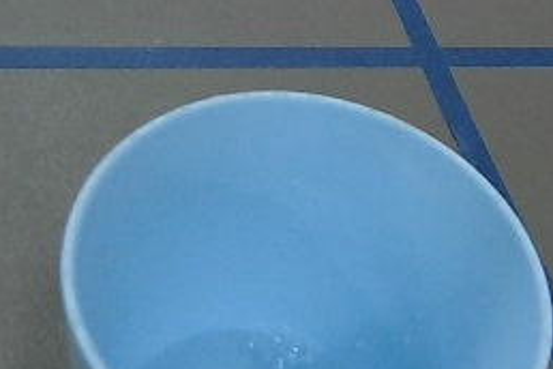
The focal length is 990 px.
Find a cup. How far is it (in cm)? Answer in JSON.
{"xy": [307, 297], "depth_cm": 20.6}
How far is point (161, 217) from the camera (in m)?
0.181
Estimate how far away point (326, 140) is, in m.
0.185
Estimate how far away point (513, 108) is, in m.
0.324
